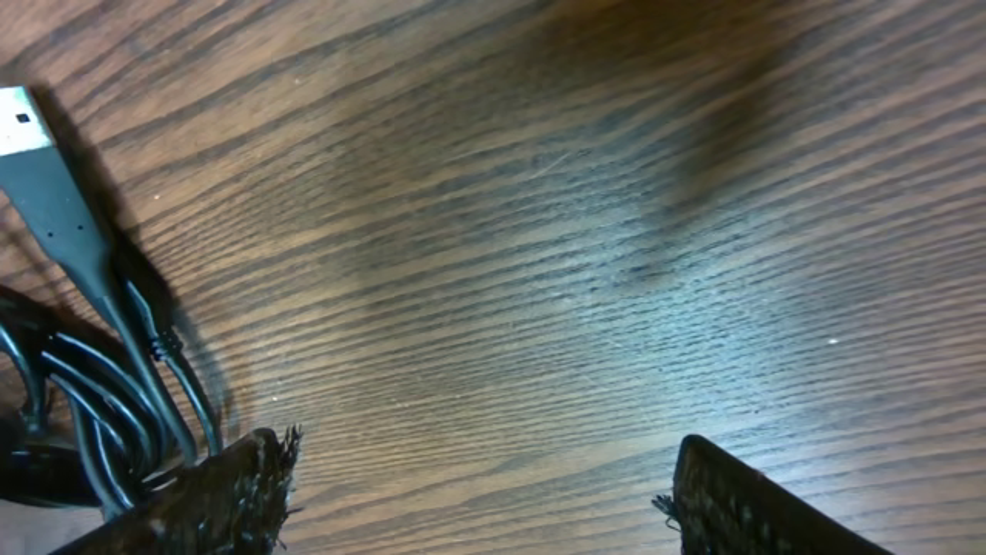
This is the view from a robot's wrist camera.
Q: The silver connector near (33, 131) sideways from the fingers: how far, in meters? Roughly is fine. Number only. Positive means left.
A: 0.11
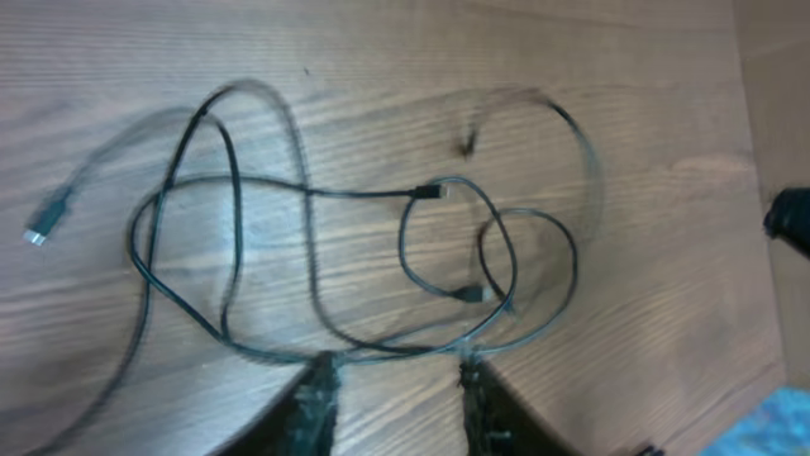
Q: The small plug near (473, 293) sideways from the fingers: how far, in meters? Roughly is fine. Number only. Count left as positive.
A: -0.07
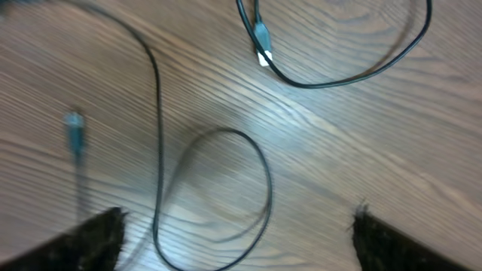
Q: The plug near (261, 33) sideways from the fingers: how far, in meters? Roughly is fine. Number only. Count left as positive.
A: -0.02
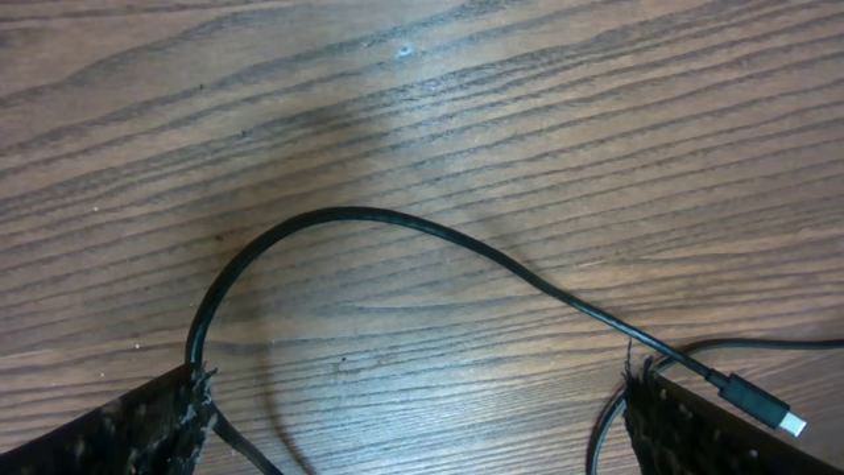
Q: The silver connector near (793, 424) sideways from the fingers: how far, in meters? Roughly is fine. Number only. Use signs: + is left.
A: -0.16
